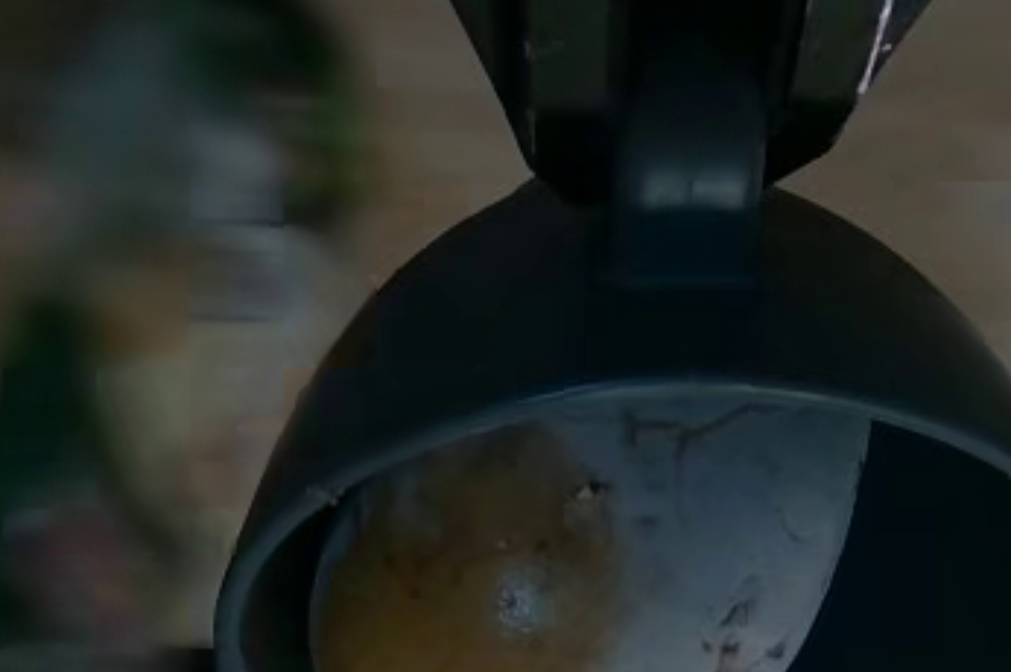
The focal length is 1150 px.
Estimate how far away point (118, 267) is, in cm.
16.8
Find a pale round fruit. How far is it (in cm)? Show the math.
Position in the image: (568, 597)
Endpoints: (314, 606), (816, 606)
Apparent size = 816 − 314 = 502 px
Physical size ≈ 5.2 cm
Distance from the camera = focal length × physical size ÷ apparent size = 1150 × 5.2 ÷ 502 = 11.9 cm
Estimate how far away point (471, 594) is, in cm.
11.3
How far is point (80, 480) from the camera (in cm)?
16.4
